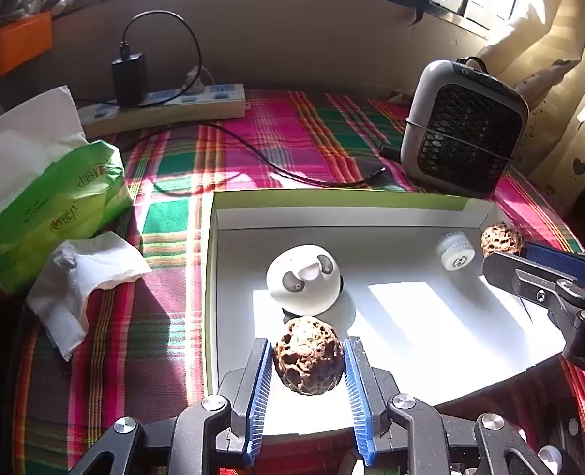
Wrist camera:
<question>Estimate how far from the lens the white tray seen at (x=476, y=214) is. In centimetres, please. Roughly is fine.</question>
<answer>Depth: 23cm.</answer>
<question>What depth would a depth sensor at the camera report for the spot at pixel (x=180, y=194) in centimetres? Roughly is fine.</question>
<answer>I'd estimate 23cm.</answer>
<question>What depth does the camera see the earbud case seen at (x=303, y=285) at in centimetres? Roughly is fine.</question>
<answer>It's 16cm away.</answer>
